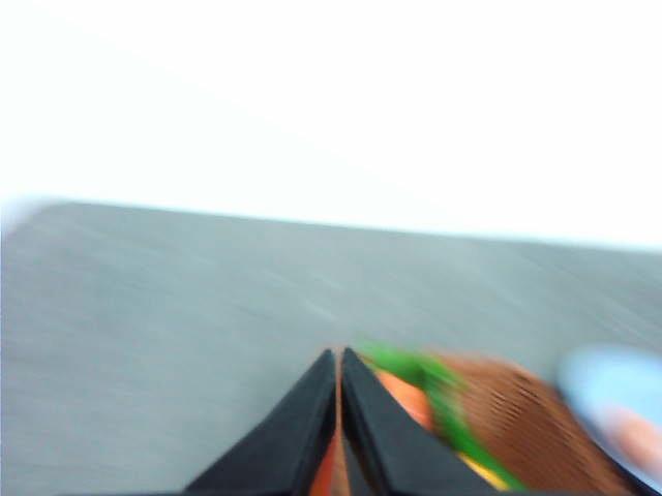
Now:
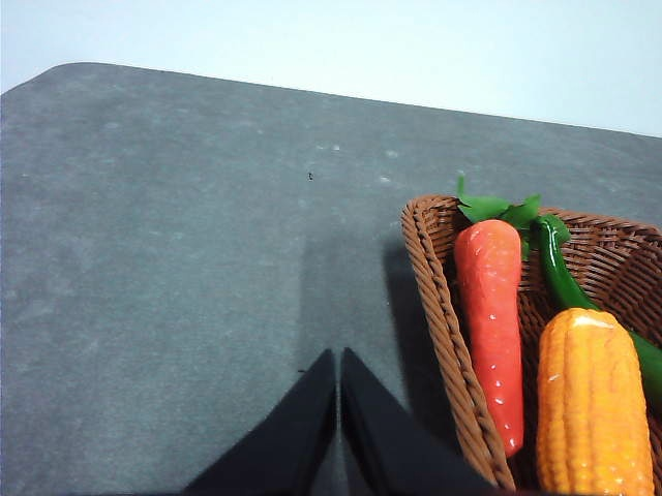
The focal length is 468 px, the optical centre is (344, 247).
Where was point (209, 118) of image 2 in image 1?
[168, 257]
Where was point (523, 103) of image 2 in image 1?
[449, 221]
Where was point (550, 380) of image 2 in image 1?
out of view
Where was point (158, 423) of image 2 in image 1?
out of view
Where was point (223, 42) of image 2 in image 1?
[184, 181]
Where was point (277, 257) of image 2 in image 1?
[221, 407]
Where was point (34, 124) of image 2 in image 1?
[9, 278]
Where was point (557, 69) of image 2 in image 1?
[473, 193]
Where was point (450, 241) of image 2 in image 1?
hidden
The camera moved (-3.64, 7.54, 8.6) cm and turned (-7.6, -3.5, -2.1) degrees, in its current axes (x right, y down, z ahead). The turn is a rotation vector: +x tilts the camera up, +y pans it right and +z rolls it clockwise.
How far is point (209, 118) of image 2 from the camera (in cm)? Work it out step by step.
Same point in image 1: (168, 257)
Lens distortion: small
Corrected for the turn = (168, 257) rotated by (7.6, 3.5, 2.1) degrees = (200, 189)
Disparity in y = 189 − 118 = 71 px
Pixels from centre = 189 − 247 = -58 px
Depth = (focal length × move down − pixels from centre × move ahead) / disparity = (468 × 7.54 − (-58) × 8.6) / 71 = (3528.72 − (-498.8)) / 71 = 4027.52 / 71 = 56.7 cm
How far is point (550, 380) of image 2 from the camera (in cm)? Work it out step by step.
Same point in image 1: out of view, so can't triangulate
Depth by eye ≈ 23.0 cm
